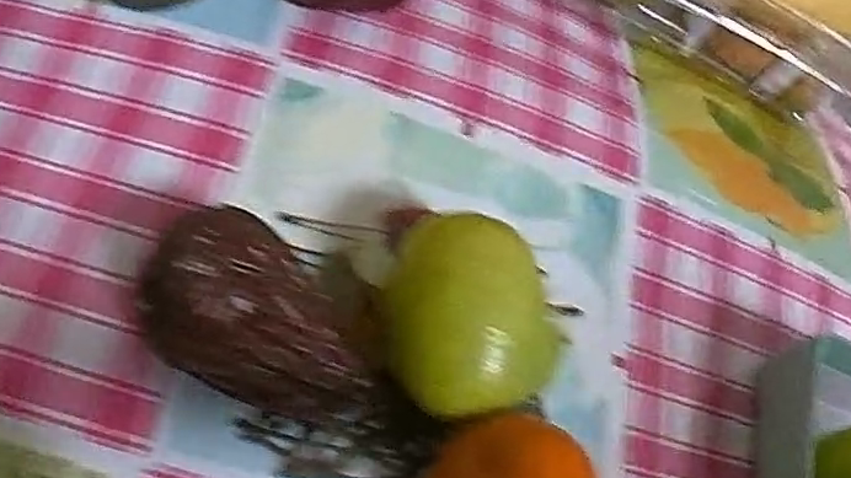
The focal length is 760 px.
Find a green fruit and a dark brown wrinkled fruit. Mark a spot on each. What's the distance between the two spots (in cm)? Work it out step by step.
Green fruit: pixel (474, 343), depth ~ 16.2 cm
Dark brown wrinkled fruit: pixel (235, 310), depth ~ 15.2 cm
Difference across the image ~ 5.0 cm
Depth difference = 16.2 - 15.2 = 1.0 cm
Total distance = sqrt(difference across the image**2 + depth difference**2) = sqrt(5.0**2 + 1.0**2) = 5.1 cm
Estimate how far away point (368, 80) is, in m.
0.217
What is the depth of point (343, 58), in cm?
21.7
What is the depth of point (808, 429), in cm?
18.7
